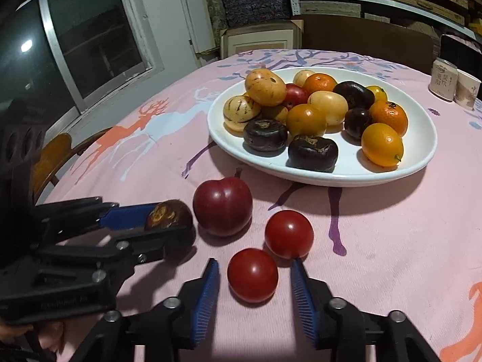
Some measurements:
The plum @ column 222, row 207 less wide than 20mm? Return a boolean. False
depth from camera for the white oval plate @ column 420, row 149 Approximately 141mm
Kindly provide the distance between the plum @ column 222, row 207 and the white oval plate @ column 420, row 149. Approximately 181mm
